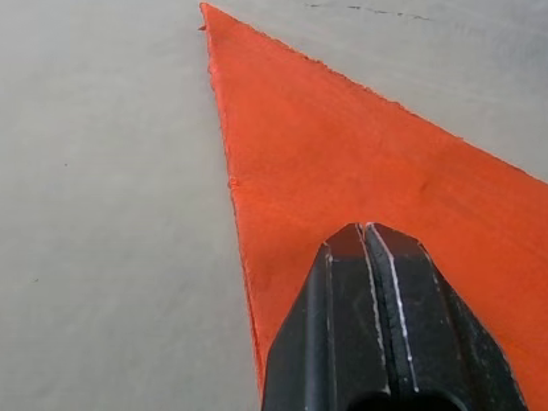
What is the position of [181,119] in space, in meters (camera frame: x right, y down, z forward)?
(-0.021, -0.020, 0.123)

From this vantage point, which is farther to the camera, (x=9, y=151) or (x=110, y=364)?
(x=9, y=151)

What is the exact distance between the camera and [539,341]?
0.09m

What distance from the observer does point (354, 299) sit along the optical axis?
6.7 centimetres

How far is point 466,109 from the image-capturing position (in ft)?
0.40

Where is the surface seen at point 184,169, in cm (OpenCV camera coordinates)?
(-1.9, -0.8, 11.5)

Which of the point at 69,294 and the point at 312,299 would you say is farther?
the point at 69,294

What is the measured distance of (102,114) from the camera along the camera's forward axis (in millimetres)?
126

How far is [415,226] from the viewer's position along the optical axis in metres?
0.10

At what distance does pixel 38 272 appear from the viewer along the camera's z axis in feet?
0.35

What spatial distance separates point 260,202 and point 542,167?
6.3 centimetres

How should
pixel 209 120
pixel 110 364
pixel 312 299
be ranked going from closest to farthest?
pixel 312 299 < pixel 110 364 < pixel 209 120

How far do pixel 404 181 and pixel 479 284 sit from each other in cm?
2.6

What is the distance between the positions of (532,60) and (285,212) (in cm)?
7.8

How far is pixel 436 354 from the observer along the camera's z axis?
5.9 centimetres

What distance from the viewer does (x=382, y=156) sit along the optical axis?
0.364 ft

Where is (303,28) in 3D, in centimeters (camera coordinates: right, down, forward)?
(0.8, -4.6, 13.7)

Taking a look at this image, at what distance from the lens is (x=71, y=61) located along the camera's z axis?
0.14 metres

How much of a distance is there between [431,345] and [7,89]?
0.393 ft

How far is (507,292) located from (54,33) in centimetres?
12.8

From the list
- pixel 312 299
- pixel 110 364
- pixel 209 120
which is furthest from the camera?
pixel 209 120
